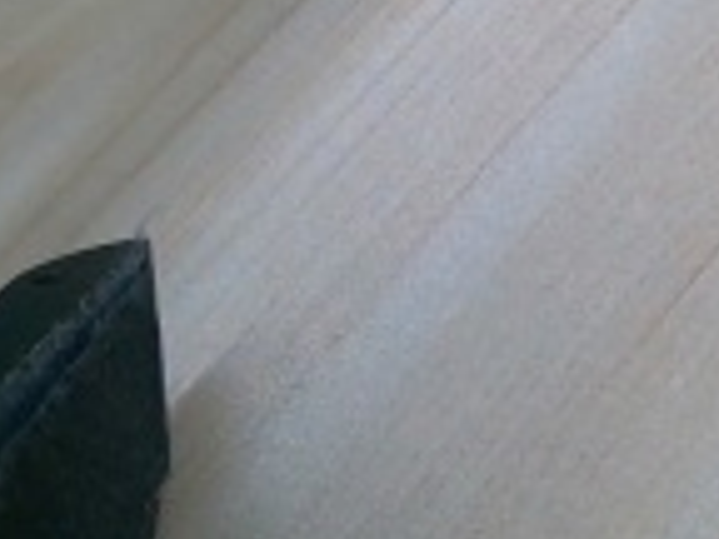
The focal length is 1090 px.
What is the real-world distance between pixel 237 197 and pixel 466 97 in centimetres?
2.8

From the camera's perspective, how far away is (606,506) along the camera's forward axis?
0.101 m

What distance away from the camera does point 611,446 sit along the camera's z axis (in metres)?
0.103

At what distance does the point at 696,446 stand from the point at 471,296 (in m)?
0.027

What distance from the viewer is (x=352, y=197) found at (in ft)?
0.389

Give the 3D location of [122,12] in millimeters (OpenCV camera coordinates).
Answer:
(-28, -31, 133)

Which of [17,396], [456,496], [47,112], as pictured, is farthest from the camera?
[47,112]

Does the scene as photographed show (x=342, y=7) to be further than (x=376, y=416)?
Yes

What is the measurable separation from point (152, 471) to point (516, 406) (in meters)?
0.035

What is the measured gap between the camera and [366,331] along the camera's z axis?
11.1cm

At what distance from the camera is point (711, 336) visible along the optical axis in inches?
4.23

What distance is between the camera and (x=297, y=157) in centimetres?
12.1

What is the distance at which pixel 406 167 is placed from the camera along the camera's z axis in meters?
0.120

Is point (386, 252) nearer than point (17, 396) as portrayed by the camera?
No

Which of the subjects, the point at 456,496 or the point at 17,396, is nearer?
the point at 17,396

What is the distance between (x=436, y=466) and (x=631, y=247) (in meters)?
0.031

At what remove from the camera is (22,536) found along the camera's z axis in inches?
2.72

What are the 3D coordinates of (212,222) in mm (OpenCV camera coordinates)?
(-15, -5, 118)

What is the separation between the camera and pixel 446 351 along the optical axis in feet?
0.359

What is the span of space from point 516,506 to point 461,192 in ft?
0.114

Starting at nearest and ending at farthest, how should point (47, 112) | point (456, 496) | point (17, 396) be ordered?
point (17, 396)
point (456, 496)
point (47, 112)

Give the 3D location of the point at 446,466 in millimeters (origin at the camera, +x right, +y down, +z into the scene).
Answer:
(9, 19, 104)
